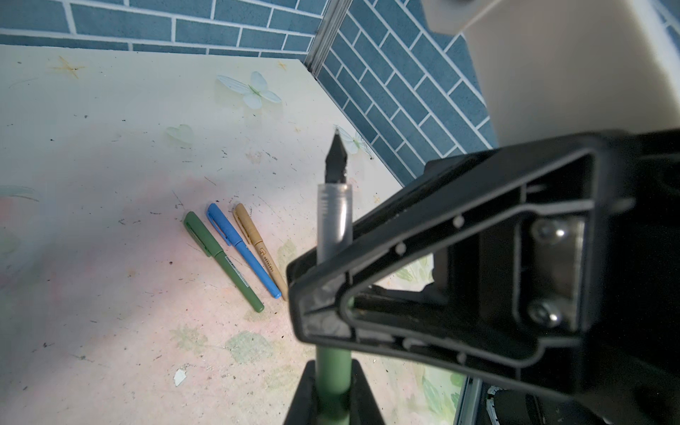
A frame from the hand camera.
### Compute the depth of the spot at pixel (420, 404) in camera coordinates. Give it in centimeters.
33.3

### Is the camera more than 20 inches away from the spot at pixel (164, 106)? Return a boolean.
false

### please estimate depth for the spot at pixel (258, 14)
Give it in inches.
17.3

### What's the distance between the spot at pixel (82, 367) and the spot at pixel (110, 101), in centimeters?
28.6

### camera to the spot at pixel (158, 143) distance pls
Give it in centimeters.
30.5

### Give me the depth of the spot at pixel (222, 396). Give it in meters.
0.226

